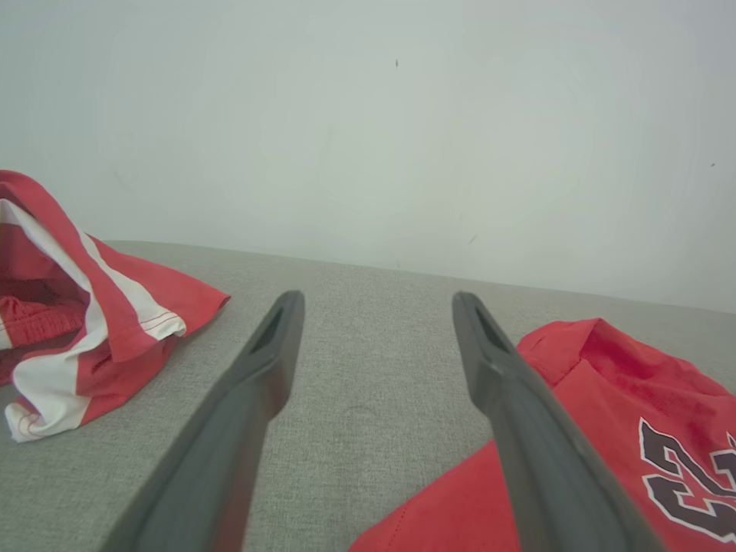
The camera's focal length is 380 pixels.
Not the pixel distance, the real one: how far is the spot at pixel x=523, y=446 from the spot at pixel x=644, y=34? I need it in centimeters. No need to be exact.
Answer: 73 centimeters
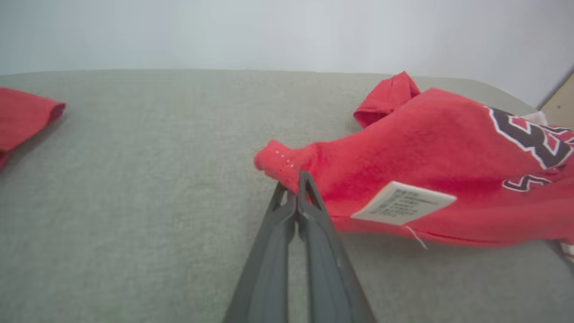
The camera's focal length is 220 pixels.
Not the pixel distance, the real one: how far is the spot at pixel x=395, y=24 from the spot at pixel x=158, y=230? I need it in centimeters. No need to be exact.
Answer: 67 centimeters
